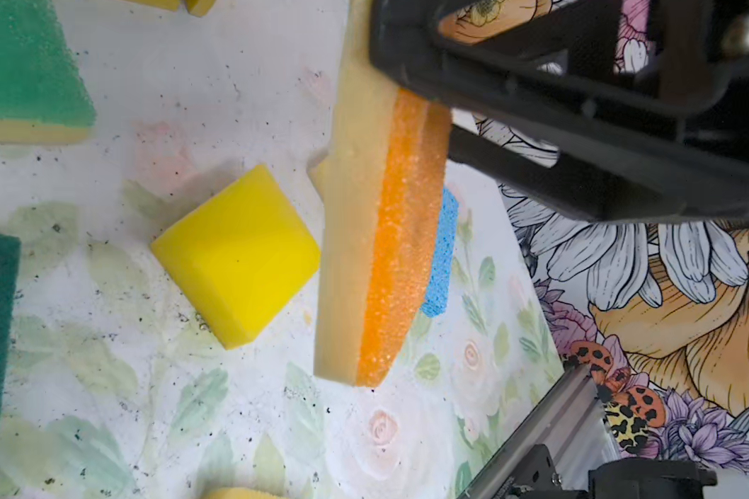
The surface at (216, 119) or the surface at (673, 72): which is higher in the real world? surface at (673, 72)
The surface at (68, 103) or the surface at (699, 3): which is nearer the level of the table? surface at (68, 103)
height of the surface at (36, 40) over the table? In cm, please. 2.3
